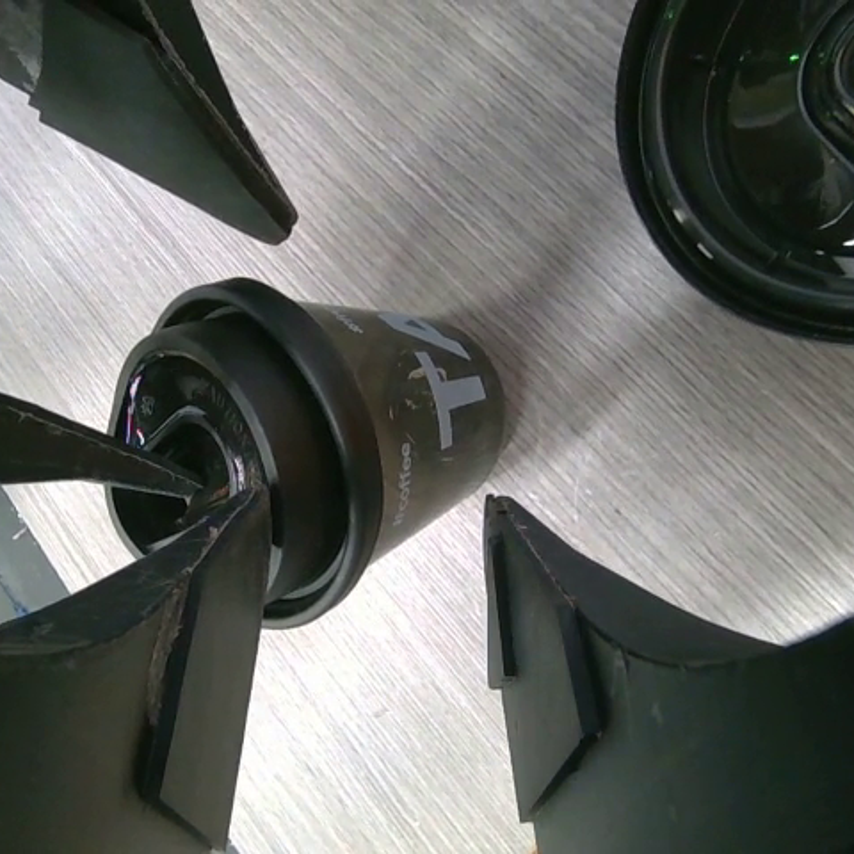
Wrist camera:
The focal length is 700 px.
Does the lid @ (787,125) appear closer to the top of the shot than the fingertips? Yes.
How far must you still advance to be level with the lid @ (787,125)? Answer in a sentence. The forward offset of the lid @ (787,125) from the gripper's fingertips along the approach axis is 4.3 centimeters.
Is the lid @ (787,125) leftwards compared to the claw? no
